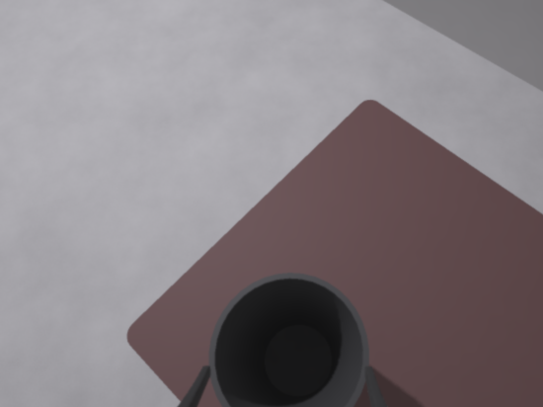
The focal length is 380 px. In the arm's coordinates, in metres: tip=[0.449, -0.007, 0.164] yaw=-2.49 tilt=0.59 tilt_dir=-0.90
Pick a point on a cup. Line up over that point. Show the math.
Cup: pixel (288, 358)
Going straight down, the gripper lands at: (301, 373)
Error right in the image ≈ -0.009 m
Error up in the image ≈ 0.009 m
Image right, in the arm's axes = (cos(yaw), sin(yaw)) = (cos(-2.49), sin(-2.49)) = (-0.795, -0.606)
Image up, in the arm's axes = (-sin(yaw), cos(yaw)) = (0.606, -0.795)
Move = error right · image right + error up · image up = -0.009 · (-0.795, -0.606) + 0.009 · (0.606, -0.795) = (0.013, -0.002) m
New position = tip + move = (0.449, -0.007) + (0.013, -0.002) = (0.462, -0.009) m
Length of the move = √(0.013² + (-0.002)²) = 0.013 m
Lined up before the move (within 0.02 m)? 0.013 < 0.02, so yes
